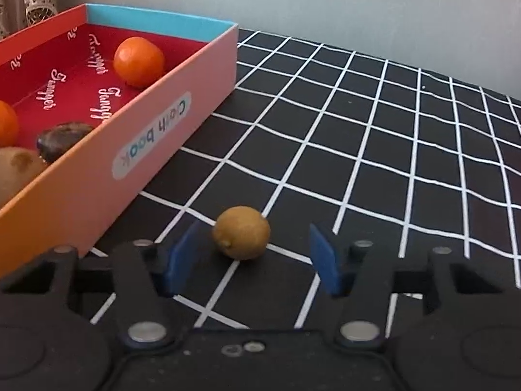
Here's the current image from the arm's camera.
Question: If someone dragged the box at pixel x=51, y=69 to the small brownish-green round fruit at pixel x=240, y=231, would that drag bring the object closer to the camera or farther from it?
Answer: closer

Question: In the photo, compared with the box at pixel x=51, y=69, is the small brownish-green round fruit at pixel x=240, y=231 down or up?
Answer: down

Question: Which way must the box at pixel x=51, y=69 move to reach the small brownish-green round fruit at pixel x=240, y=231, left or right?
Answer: right

